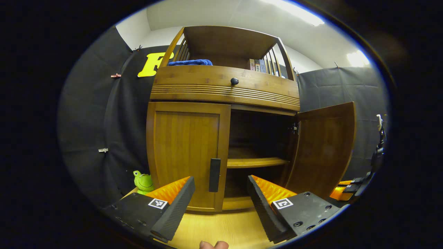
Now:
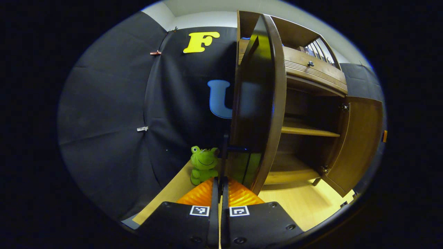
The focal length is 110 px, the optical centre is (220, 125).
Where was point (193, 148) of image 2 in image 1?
[134, 172]
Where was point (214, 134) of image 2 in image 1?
hidden
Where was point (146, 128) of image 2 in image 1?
[106, 149]
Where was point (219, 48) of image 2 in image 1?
hidden
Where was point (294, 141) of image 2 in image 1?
hidden
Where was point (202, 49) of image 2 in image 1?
[154, 72]
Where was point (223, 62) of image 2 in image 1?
hidden
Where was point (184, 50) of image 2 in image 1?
[138, 74]
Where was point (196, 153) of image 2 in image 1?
[137, 176]
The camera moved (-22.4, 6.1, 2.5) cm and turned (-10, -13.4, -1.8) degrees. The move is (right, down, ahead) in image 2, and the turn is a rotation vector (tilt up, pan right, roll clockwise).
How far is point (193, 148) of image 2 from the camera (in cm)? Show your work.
In image 1: (134, 172)
Lens distortion: too large to triangulate
Estimated depth: about 52.0 cm
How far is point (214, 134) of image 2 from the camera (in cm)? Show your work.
In image 1: hidden, so can't triangulate
Estimated depth: about 81.3 cm
